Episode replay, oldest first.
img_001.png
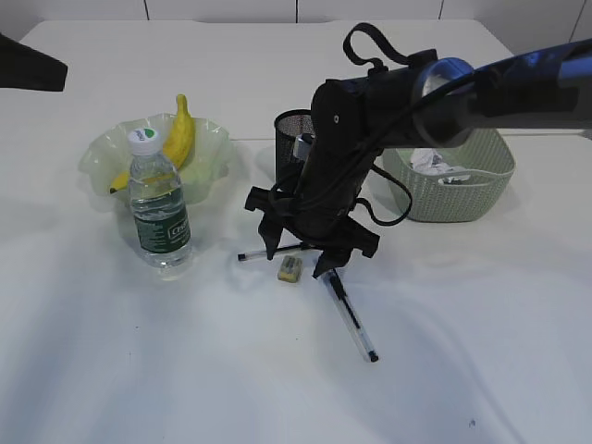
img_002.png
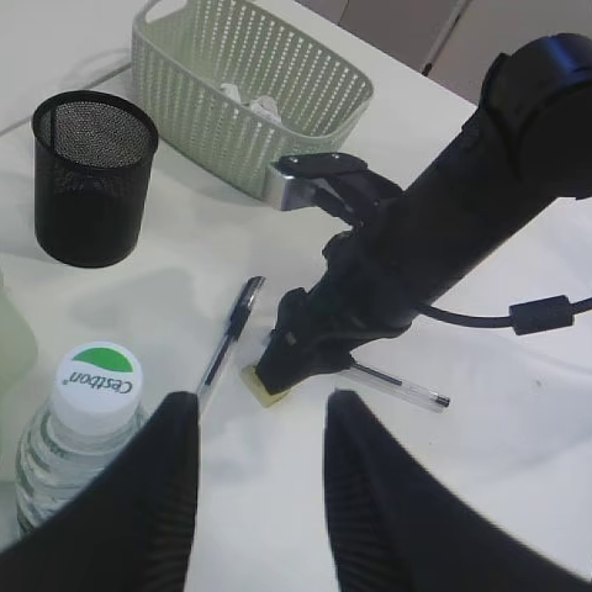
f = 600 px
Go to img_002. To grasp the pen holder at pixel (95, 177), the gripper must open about 3 in.
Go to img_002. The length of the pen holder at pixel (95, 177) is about 5 in.
